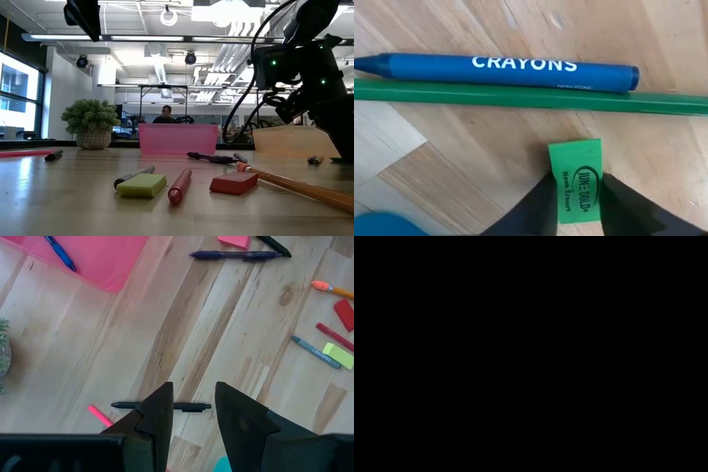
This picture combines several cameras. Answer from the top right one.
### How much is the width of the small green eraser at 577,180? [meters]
0.018 m

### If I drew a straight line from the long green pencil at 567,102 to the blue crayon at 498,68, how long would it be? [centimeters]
2.3 cm

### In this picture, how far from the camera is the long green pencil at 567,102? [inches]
3.1 in

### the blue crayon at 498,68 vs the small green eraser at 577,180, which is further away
the small green eraser

